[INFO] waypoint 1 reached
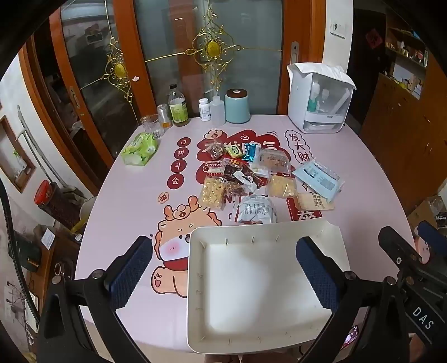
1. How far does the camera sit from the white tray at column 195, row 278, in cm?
29.9cm
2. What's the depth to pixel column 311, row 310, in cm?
26.6cm
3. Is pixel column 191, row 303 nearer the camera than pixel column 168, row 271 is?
yes
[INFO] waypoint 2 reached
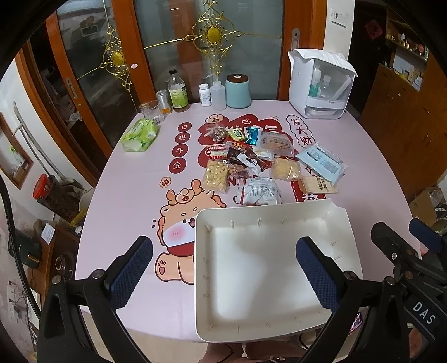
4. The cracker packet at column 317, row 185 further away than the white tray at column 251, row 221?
yes
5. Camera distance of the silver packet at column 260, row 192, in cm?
38.1cm
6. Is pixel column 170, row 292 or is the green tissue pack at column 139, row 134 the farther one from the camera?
the green tissue pack at column 139, row 134
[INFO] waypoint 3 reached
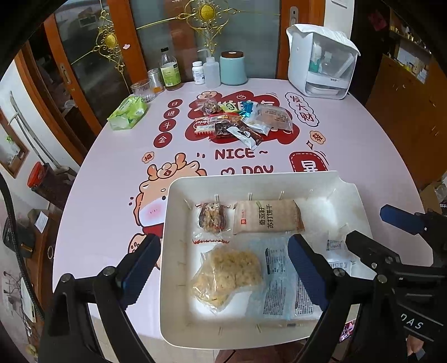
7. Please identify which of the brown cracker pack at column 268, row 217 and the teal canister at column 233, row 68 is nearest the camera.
the brown cracker pack
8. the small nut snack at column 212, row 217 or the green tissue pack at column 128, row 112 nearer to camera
the small nut snack
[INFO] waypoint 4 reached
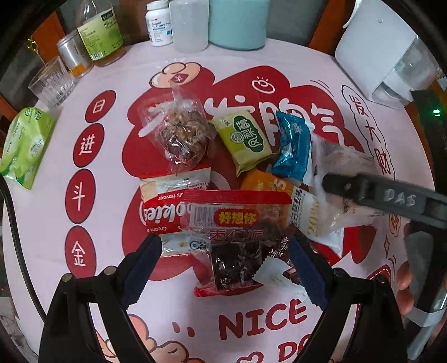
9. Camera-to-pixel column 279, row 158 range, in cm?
15.7cm
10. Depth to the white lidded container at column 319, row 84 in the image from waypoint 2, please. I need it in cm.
50.4cm
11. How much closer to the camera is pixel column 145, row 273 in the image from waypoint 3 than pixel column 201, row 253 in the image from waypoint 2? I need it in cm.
22.7cm
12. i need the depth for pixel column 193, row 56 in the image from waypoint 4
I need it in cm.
21.5cm
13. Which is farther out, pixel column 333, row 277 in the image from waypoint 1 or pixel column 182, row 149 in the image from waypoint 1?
pixel column 182, row 149 in the image from waypoint 1
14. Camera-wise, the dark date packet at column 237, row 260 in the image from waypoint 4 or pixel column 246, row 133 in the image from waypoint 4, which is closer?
the dark date packet at column 237, row 260 in the image from waypoint 4
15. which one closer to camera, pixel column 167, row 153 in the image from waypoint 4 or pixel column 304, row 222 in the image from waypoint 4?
pixel column 304, row 222 in the image from waypoint 4
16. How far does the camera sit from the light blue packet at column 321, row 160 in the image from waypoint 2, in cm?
44.5cm
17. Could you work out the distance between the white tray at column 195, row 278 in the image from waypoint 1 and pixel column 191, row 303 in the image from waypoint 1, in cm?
5.4cm
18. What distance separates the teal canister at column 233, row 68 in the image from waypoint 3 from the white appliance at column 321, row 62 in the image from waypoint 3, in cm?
34.1cm
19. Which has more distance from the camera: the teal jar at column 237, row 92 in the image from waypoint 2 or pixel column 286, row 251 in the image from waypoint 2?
the teal jar at column 237, row 92 in the image from waypoint 2
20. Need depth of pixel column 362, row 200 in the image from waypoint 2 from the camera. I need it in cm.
39.3cm
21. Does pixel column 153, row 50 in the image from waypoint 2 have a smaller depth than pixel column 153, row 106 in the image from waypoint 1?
yes
